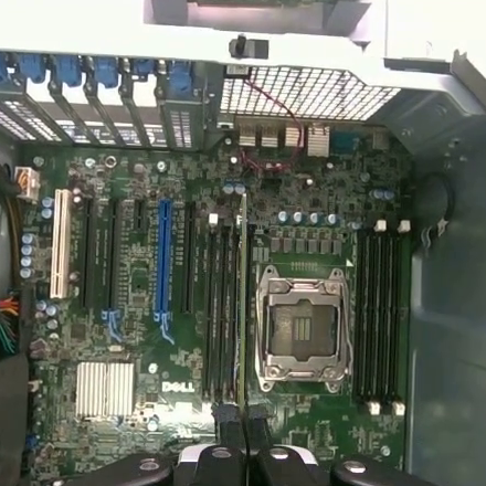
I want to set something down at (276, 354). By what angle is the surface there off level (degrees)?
Approximately 8°
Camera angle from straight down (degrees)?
Approximately 7°
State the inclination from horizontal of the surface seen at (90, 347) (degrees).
Approximately 1°
